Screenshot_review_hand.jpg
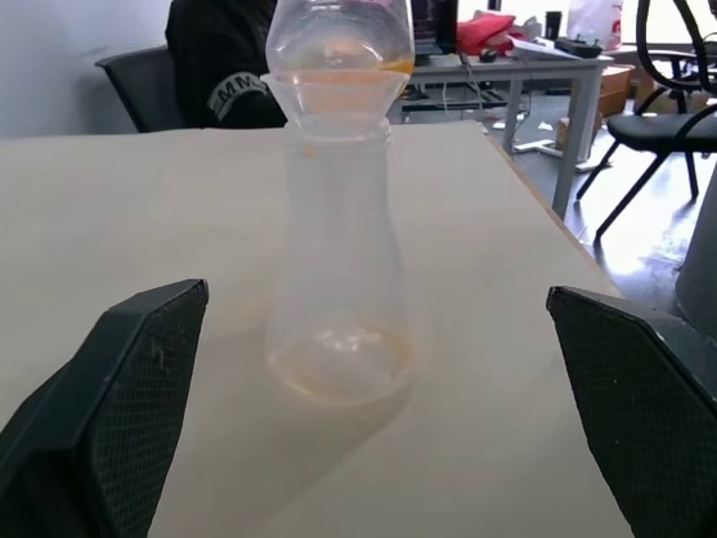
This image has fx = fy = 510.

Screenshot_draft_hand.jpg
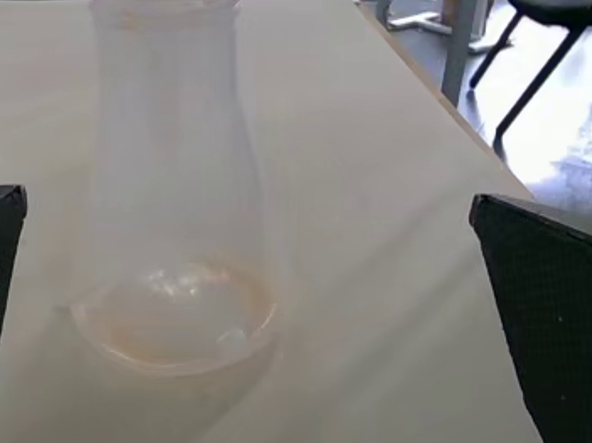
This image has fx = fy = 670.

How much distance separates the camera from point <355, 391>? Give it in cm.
About 22.6 cm from the camera.
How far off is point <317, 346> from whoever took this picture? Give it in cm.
Maybe 24.4 cm.
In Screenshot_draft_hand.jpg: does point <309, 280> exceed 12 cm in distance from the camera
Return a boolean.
true
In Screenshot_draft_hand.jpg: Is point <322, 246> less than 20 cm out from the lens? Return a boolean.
false
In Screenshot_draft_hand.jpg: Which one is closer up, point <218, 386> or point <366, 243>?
The nearer one is point <218, 386>.
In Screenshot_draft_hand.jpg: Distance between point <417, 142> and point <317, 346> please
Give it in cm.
Just about 19.1 cm.
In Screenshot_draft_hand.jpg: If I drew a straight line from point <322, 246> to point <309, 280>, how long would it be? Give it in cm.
About 2.6 cm, straight-line.
